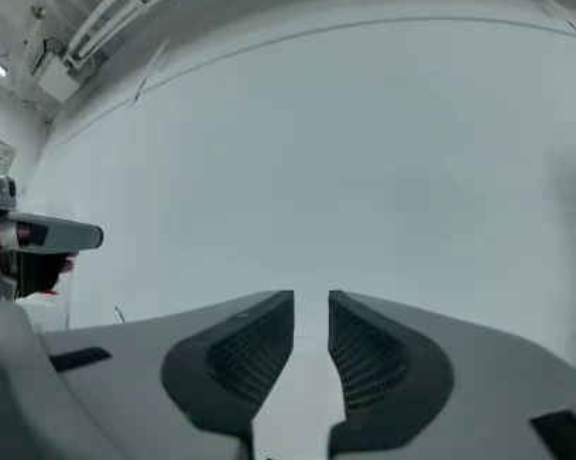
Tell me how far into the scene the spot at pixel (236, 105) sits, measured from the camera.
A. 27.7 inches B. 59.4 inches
A. 27.7 inches
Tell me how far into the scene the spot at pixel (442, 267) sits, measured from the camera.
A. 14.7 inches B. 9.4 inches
A. 14.7 inches
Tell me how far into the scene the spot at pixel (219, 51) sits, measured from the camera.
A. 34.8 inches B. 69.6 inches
A. 34.8 inches
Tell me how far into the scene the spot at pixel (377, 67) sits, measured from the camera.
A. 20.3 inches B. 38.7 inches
A. 20.3 inches
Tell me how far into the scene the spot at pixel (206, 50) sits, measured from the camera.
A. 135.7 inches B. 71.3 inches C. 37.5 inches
C. 37.5 inches
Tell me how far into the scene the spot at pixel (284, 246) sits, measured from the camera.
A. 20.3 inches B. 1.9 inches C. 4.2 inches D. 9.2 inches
A. 20.3 inches
